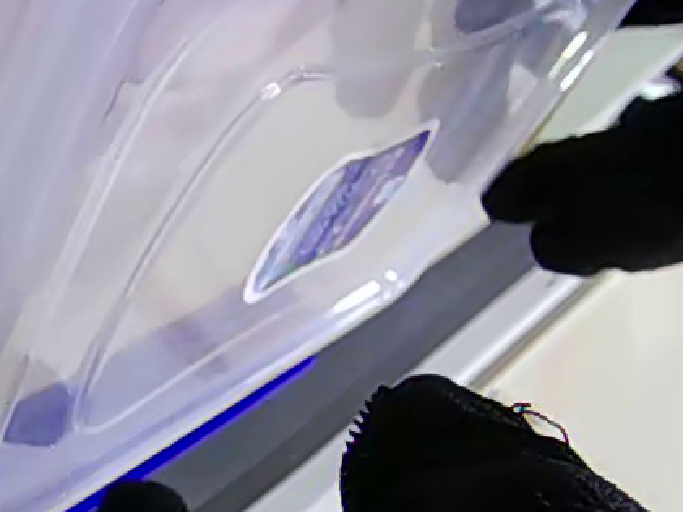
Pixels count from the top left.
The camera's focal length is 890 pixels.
viewer distance to pixel (505, 273) (centimeters) = 82.0
viewer distance to pixel (664, 329) (centimeters) = 84.8
viewer distance to pixel (260, 478) (centimeters) = 58.5
viewer distance to pixel (576, 217) (centimeters) = 23.7
viewer distance to pixel (597, 143) (centimeters) = 23.7
viewer distance to pixel (468, 350) (centimeters) = 75.5
